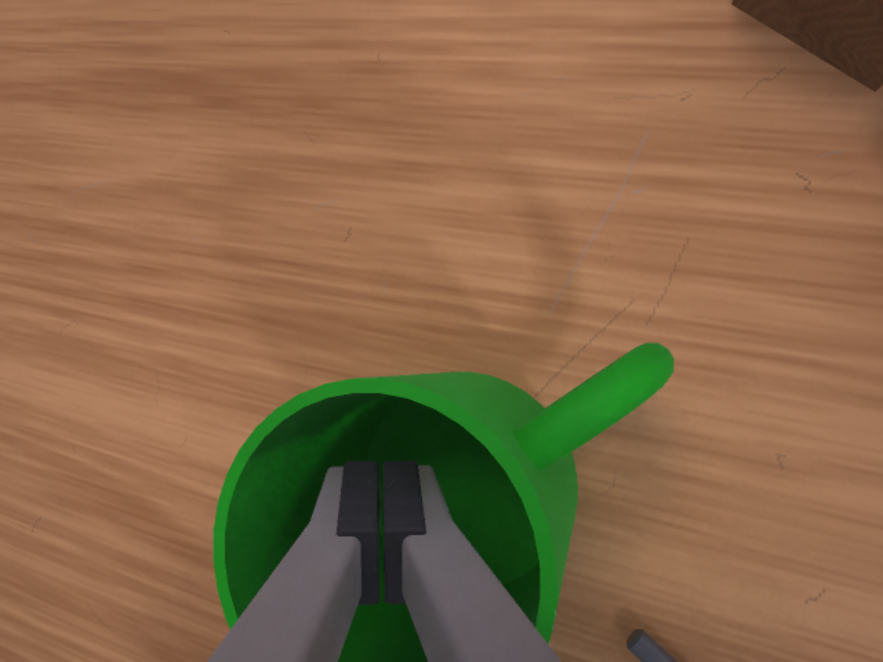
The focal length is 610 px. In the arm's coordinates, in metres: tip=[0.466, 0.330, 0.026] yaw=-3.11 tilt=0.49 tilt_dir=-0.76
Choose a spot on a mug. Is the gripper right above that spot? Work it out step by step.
Mug: pixel (464, 468)
Going straight down, the gripper lands at: (449, 453)
Gap right in the image ≈ 0.005 m
Gap up in the image ≈ -0.004 m
Image right, in the arm's axes = (cos(yaw), sin(yaw)) = (cos(-3.11), sin(-3.11)) = (-1.000, -0.032)
Image up, in the arm's axes = (-sin(yaw), cos(yaw)) = (0.032, -1.000)
Move = gap right * image right + gap up * image up = 0.005 * (-1.000, -0.032) + (-0.004) * (0.032, -1.000) = (-0.005, 0.004) m
Goal = tip + move = (0.466, 0.330) + (-0.005, 0.004) = (0.461, 0.334) m
Length of the move = sqrt((-0.005)^2 + 0.004^2) = 0.006 m
Lined up (within 0.02 m)? 0.006 < 0.02, so yes
